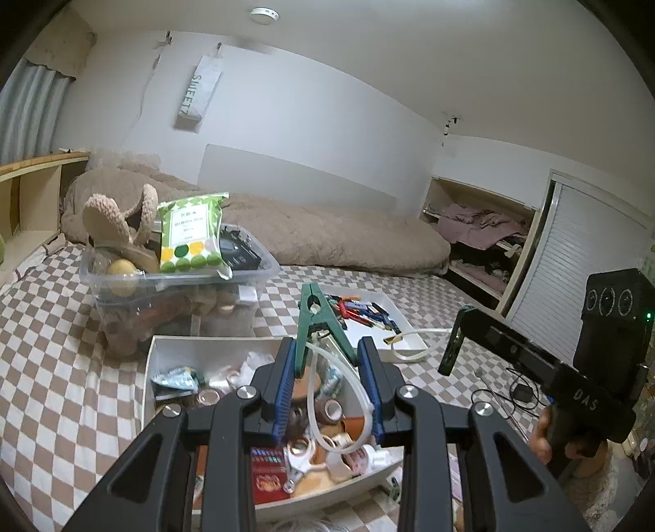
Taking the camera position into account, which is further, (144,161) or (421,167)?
(421,167)

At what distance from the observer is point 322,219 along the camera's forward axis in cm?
108.4

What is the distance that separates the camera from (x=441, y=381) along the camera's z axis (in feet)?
1.870

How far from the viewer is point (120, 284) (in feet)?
0.915

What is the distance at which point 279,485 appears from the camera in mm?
208

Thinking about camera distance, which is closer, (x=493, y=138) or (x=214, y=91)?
(x=214, y=91)

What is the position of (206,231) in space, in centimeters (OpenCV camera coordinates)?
(-19.0, -7.9, 36.8)

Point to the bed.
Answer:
[61,348]

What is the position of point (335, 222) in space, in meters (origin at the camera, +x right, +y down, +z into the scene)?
(0.048, -0.254, 1.092)

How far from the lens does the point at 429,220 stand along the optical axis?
1.619 meters

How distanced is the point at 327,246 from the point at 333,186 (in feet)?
1.488

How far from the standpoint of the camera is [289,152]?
1107 millimetres

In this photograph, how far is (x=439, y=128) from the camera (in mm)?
1342

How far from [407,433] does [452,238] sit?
4.994ft

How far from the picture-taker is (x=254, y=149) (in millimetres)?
1029

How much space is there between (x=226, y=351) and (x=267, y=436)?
0.338m

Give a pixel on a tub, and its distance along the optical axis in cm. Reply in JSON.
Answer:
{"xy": [180, 282], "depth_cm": 34.4}

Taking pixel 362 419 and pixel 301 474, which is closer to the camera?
pixel 301 474

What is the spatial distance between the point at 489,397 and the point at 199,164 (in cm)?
139.5

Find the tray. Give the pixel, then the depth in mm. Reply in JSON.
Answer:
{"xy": [164, 351], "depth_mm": 317}
